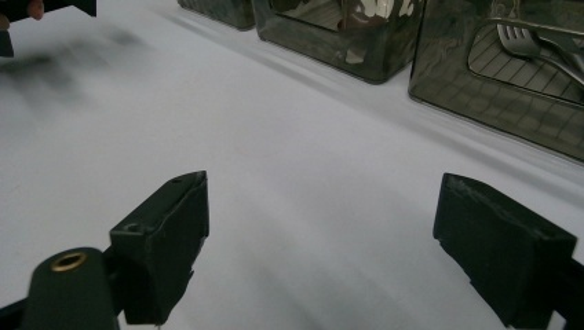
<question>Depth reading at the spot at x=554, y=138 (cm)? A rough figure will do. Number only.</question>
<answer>16</answer>
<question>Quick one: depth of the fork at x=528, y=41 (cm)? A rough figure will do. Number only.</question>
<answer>23</answer>
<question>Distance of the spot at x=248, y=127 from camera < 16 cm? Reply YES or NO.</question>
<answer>NO</answer>
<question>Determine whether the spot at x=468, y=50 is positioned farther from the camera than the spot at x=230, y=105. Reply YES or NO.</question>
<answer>NO</answer>
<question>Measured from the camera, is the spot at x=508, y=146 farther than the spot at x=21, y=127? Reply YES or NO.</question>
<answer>NO</answer>
